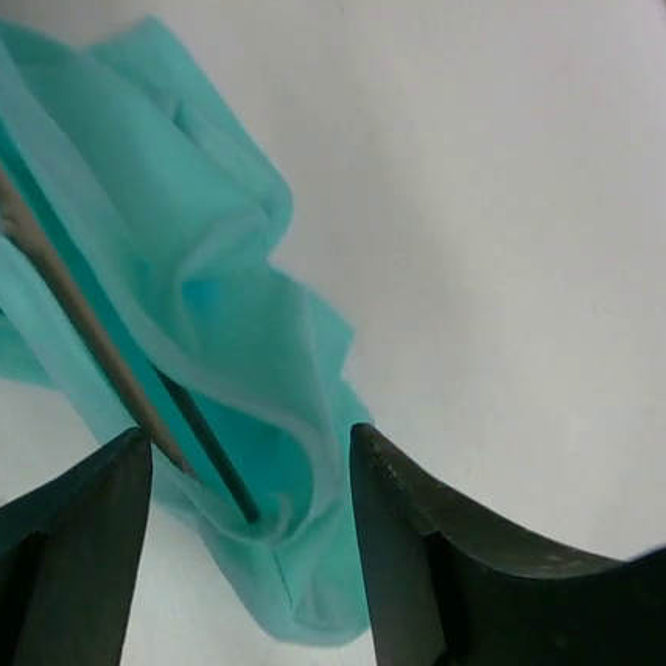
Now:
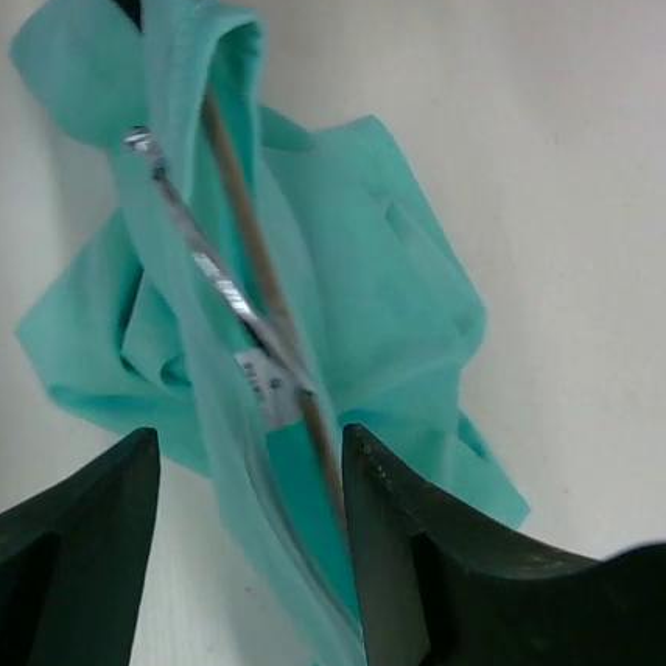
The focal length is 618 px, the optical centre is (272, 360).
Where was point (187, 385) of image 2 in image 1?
[0, 311]
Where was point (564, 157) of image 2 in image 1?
[350, 25]
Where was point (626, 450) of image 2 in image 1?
[436, 292]
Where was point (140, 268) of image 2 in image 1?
out of view
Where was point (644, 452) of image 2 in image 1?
[453, 290]
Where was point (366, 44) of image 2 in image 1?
out of view
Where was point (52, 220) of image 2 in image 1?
out of view
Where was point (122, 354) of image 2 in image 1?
out of view
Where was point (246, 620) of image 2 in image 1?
hidden
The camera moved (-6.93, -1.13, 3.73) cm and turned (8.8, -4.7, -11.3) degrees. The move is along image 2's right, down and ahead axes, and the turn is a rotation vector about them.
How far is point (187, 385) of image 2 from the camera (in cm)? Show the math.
Same point in image 1: (0, 311)
Lens distortion: small
Without the rotation = (0, 311) rotated by (-8.8, 4.7, 11.3) degrees = (65, 360)
Parallax in x = 65 - 187 = -122 px
Pixels from centre = 65 - 272 = -207 px
Depth = (focal length × move right - pixels from centre × move ahead) / parallax = (618 × (-6.93) - (-207) × 3.73) / (-122) = (-4282.74 - (-772.11)) / (-122) = -3510.63 / (-122) = 28.8 cm
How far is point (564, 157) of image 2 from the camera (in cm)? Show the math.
Same point in image 1: (350, 25)
Lens distortion: small
Without the rotation = (350, 25) rotated by (-8.8, 4.7, 11.3) degrees = (448, 159)
Parallax in x = 448 - 564 = -116 px
Pixels from centre = 448 - 272 = 176 px
Depth = (focal length × move right - pixels from centre × move ahead) / parallax = (618 × (-6.93) - 176 × 3.73) / (-116) = (-4282.74 - 656.48) / (-116) = -4939.22 / (-116) = 42.6 cm
